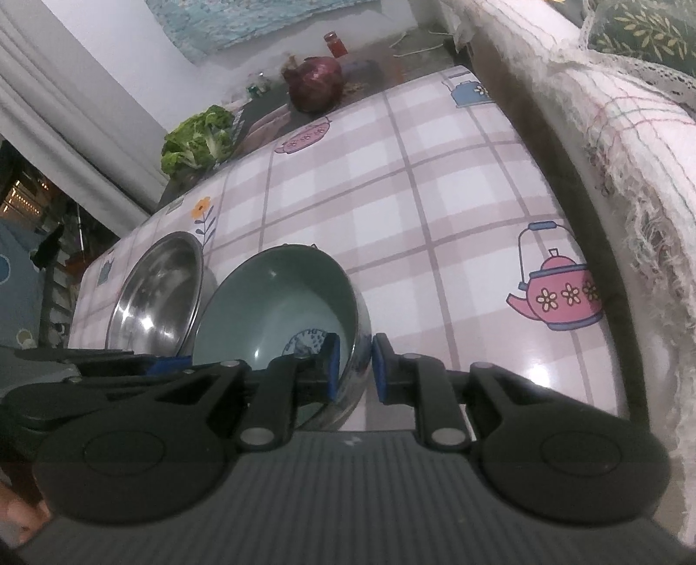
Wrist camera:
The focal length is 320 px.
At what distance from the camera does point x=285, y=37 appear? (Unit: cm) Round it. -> I'd say 152 cm.
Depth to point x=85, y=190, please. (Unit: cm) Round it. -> 119 cm.
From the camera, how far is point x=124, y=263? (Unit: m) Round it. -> That's 0.44 m.
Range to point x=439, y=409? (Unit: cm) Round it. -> Somewhere near 7 cm.
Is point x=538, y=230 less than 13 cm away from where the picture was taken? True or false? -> False.
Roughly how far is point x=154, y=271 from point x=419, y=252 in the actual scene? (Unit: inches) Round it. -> roughly 11 in
